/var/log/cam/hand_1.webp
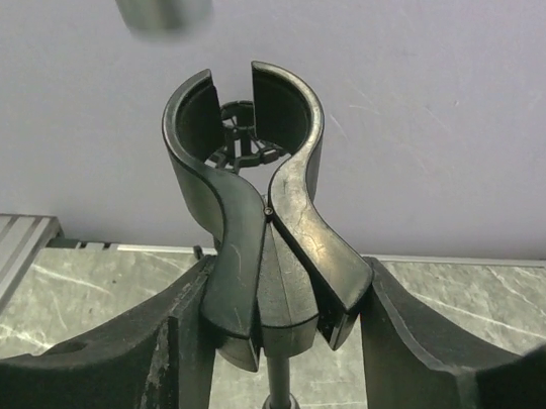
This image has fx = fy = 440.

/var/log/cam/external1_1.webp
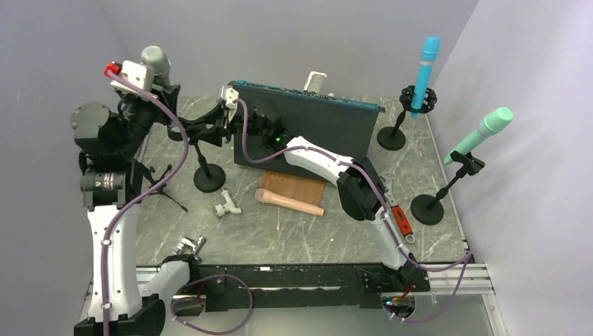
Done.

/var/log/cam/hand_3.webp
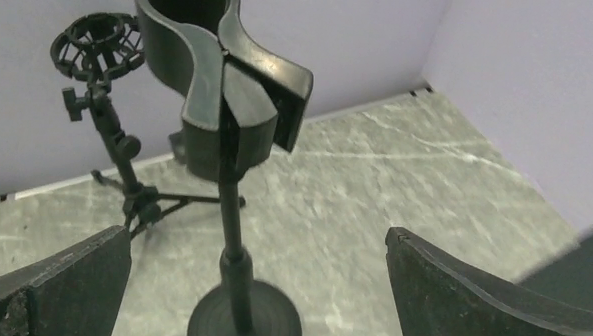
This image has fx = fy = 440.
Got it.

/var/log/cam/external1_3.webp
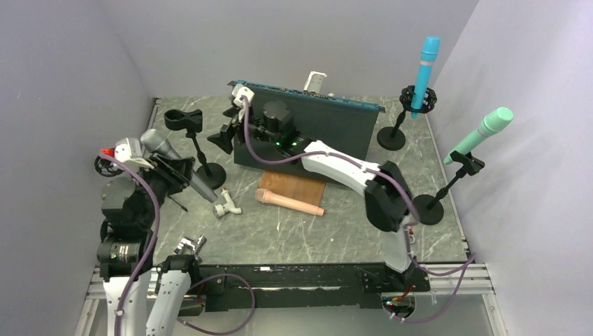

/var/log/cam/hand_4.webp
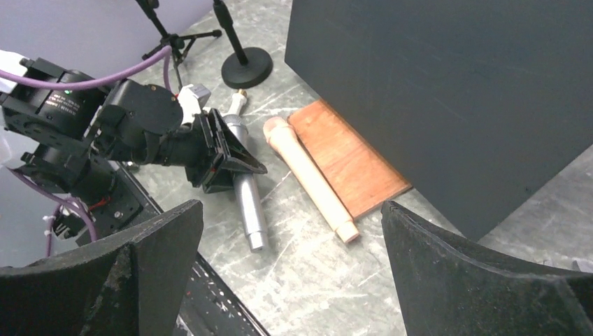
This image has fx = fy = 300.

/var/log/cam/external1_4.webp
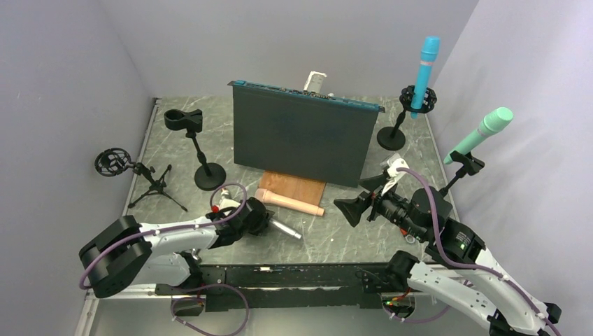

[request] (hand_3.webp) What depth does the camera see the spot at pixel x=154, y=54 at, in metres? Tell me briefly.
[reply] 0.188 m or so.
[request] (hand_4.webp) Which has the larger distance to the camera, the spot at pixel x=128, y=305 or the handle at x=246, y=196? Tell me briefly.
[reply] Probably the handle at x=246, y=196.
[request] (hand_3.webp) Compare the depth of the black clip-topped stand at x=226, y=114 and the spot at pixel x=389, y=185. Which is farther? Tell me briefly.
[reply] The spot at pixel x=389, y=185, I'd say.
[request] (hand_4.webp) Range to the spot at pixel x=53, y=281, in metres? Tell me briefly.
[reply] 0.061 m from the camera.
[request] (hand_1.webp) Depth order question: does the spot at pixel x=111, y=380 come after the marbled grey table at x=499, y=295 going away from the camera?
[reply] No.
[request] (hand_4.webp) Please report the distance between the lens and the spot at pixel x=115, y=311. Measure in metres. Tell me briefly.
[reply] Approximately 0.081 m.
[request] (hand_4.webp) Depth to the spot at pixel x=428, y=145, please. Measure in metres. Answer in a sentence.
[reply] Its depth is about 0.369 m.
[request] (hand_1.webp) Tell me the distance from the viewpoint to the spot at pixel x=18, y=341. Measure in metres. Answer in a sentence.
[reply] I'd estimate 0.457 m.
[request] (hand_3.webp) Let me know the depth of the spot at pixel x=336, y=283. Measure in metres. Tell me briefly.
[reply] 0.456 m, roughly.
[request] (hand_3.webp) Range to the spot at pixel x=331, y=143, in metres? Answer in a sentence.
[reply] It's 0.597 m away.
